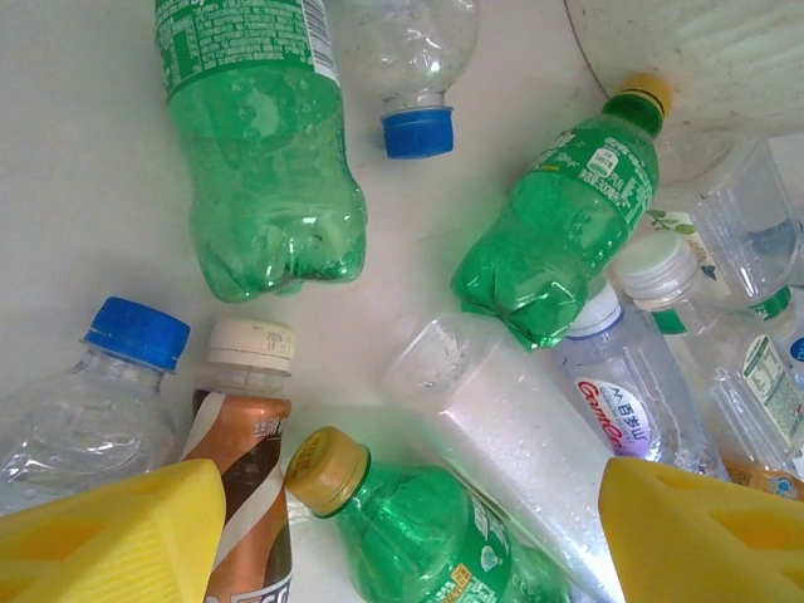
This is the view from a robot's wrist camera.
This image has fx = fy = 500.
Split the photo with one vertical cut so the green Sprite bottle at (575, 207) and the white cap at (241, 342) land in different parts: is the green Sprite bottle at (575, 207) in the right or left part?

right

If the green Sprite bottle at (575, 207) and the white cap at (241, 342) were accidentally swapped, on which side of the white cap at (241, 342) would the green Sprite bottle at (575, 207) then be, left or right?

left

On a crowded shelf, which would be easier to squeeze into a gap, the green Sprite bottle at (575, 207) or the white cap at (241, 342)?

the white cap

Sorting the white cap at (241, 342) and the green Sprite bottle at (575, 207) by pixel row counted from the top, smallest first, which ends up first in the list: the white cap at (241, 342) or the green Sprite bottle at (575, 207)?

the green Sprite bottle

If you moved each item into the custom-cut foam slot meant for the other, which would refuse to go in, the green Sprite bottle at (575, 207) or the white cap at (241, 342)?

the green Sprite bottle

